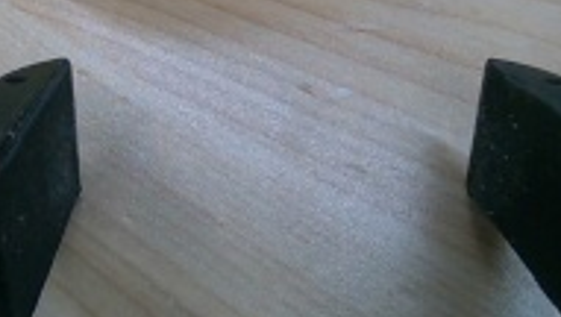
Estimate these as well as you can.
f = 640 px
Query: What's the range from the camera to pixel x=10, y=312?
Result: around 6.8 cm
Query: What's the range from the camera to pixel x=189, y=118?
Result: around 11.0 cm
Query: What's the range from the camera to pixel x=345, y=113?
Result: around 11.3 cm
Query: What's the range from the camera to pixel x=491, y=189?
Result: around 9.6 cm
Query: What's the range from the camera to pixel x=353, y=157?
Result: around 11.0 cm
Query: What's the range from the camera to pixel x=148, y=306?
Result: around 9.9 cm
